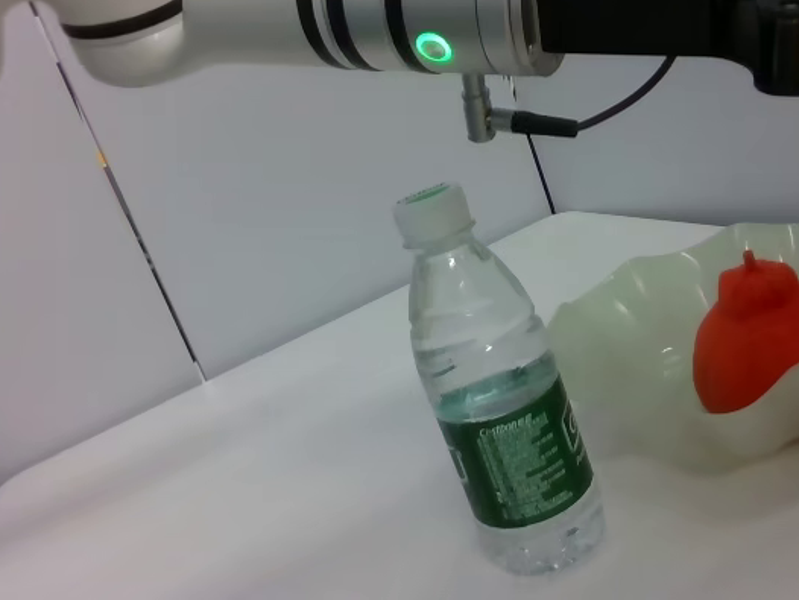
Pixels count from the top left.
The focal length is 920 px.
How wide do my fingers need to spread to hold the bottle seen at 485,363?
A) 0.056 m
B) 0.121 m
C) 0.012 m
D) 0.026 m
A
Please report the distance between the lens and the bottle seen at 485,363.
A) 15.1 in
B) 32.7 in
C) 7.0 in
A
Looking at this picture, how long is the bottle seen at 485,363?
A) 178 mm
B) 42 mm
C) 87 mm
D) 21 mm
A
